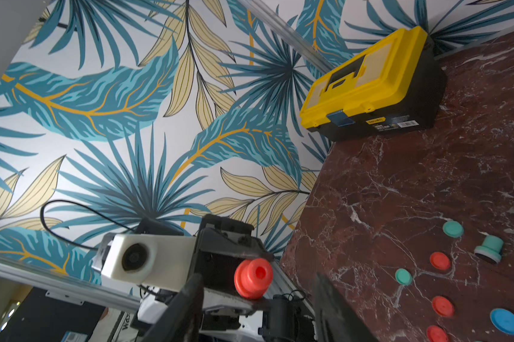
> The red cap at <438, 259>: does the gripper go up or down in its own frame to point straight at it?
down
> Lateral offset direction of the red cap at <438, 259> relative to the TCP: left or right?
right
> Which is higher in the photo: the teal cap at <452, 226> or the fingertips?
the teal cap at <452, 226>
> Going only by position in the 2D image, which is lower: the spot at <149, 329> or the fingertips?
the spot at <149, 329>
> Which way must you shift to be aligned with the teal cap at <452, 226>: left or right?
right
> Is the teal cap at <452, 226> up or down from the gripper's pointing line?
down
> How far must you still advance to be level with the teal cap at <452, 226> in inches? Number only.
8.7
